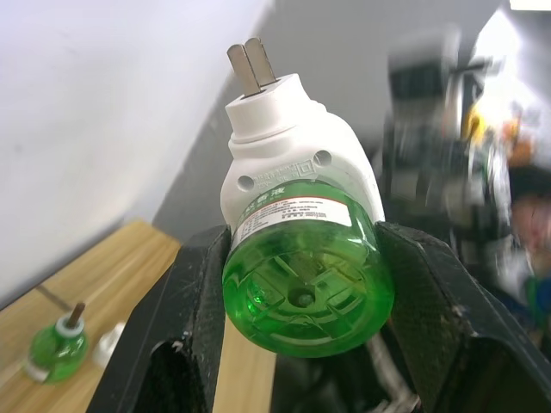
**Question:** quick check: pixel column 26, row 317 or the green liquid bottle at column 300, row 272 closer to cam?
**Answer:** Closer: the green liquid bottle at column 300, row 272

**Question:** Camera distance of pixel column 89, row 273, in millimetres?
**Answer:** Approximately 427 mm.

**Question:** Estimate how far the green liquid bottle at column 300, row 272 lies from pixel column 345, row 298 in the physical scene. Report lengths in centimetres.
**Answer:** Around 1.4 cm, point to point.

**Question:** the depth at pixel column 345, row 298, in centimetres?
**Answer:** 8.6 cm from the camera.

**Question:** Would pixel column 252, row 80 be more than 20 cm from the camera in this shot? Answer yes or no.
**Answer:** No.

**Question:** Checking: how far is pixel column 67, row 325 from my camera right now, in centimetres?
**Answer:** 31.7 cm from the camera.

